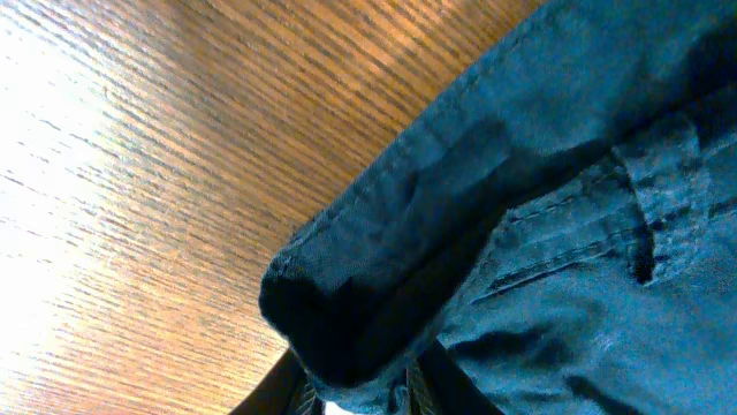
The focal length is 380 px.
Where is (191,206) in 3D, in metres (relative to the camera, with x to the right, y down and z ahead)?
(-0.039, 0.000, 0.081)

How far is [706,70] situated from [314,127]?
80 mm

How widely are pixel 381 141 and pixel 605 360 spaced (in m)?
0.095

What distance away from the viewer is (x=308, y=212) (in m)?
0.084

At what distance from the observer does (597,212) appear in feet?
0.273

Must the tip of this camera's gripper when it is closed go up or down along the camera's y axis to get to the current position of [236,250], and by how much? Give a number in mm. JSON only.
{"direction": "up", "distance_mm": 24}

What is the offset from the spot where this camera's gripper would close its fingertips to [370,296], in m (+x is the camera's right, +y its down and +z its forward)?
(0.001, -0.013, -0.006)

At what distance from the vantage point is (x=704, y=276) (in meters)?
0.096

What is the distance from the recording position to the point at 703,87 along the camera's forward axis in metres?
0.076

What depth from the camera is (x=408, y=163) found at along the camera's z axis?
78 mm

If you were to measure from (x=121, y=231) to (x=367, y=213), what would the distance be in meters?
0.054

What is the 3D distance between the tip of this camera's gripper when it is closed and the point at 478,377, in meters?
0.037

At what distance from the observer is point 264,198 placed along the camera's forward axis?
0.082 metres

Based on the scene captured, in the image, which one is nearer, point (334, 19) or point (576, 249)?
point (334, 19)

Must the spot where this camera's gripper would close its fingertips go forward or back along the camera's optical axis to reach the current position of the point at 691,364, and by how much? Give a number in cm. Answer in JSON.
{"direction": "forward", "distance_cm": 1.9}

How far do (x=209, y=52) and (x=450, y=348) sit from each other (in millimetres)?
90

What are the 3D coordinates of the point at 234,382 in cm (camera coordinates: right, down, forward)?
(-3.9, 4.9, 10.5)

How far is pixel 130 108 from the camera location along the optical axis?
71mm

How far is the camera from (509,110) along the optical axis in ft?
0.248

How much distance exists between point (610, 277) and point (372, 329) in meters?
0.061

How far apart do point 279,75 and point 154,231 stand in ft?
0.146

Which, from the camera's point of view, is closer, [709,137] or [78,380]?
[709,137]

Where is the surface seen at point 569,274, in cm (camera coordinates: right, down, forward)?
(4.9, 1.6, 9.2)

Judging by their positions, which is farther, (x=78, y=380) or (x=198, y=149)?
(x=78, y=380)

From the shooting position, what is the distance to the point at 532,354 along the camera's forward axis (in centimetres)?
10.5
